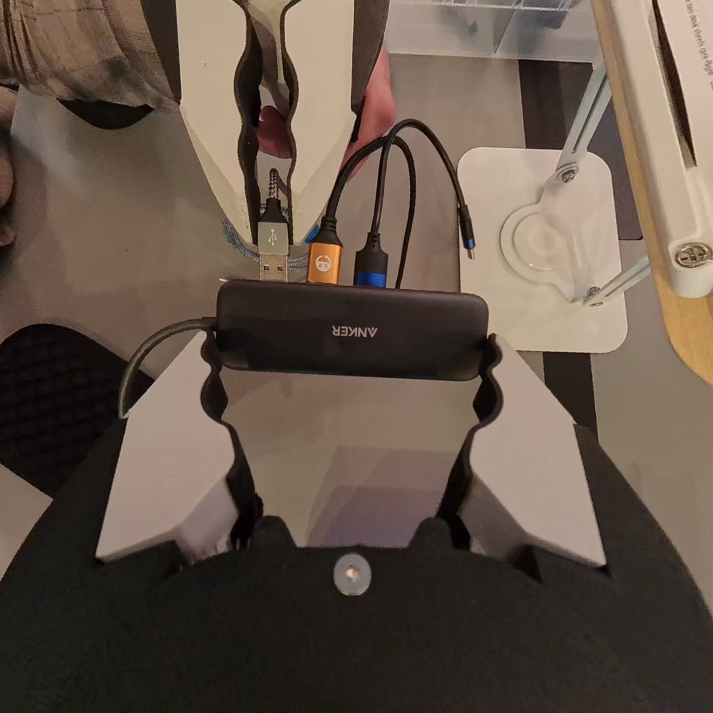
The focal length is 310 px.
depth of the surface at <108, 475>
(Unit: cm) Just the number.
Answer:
6.7
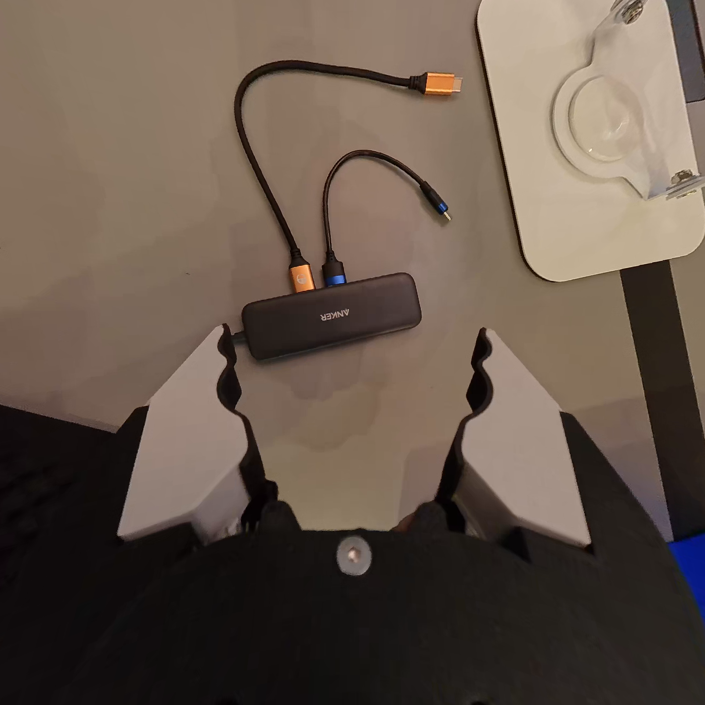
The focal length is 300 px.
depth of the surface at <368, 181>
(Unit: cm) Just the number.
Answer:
21.5
